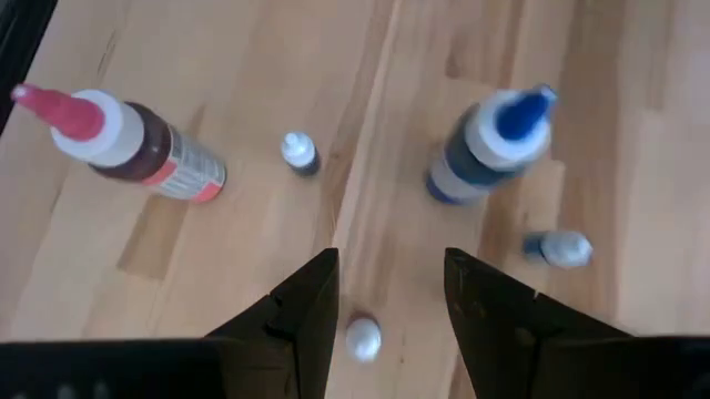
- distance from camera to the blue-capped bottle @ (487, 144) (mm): 133
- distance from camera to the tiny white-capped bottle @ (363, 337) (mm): 179
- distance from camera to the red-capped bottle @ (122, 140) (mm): 136
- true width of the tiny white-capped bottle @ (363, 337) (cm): 1.8
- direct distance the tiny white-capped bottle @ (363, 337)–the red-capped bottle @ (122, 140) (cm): 13.8
